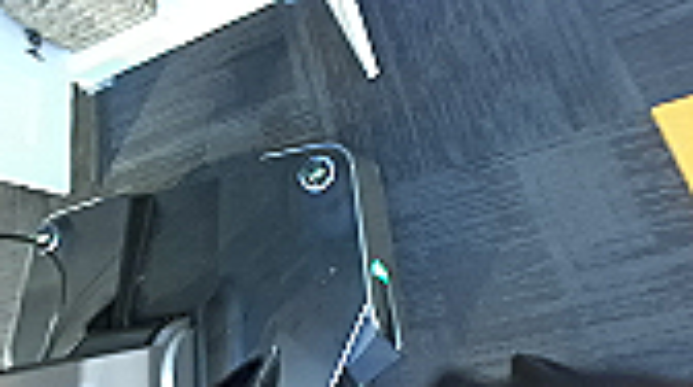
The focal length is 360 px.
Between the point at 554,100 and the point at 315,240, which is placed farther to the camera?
the point at 554,100

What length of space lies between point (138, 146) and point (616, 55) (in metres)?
1.184

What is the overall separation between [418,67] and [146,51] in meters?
0.801

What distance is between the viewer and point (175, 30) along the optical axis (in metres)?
1.031

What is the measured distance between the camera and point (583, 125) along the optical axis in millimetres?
724

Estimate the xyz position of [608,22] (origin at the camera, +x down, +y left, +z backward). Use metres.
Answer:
(-0.368, -0.573, -0.753)

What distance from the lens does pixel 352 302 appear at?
475mm

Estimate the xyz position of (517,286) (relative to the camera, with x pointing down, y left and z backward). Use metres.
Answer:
(0.172, -0.348, -0.691)

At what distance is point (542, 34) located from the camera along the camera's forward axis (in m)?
0.784

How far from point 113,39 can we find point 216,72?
35.4cm

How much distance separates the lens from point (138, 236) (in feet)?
2.130

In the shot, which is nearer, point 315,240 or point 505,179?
point 315,240

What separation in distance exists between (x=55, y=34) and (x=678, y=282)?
1.579 m

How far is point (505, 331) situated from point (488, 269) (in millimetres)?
117

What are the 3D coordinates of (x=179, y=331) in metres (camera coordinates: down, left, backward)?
(0.176, 0.205, -0.468)

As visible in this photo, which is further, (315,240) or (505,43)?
(505,43)

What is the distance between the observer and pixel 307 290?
1.634ft

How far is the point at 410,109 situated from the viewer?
2.717ft

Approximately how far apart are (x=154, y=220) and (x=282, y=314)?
343mm

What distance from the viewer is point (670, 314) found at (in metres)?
0.623

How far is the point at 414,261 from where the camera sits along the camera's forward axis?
0.752m
